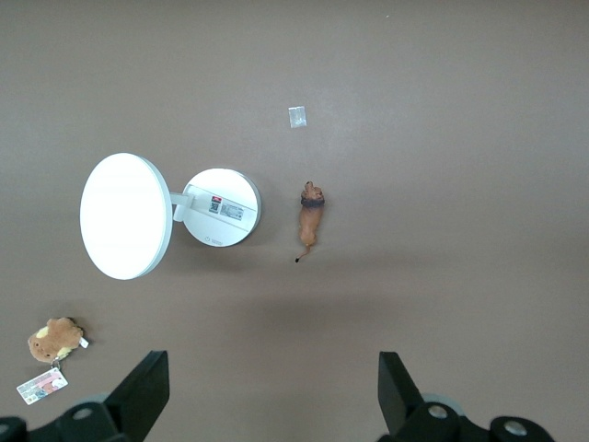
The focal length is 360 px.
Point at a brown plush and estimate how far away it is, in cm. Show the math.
Pixel: (55, 340)
Opposite edges: (44, 327), (67, 354)
Size in pixels = √((67 - 44)² + (354 - 327)²) = 35 px
True size ≈ 5.7 cm
Depth = focal length · true size / size in pixels = 360 · 5.7 / 35 = 58.6 cm
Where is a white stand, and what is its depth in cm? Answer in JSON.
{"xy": [167, 216], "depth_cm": 30.9}
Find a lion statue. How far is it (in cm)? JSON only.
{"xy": [312, 220], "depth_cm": 50.6}
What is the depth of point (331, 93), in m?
0.533
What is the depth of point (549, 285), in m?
0.547
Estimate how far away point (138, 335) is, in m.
0.600
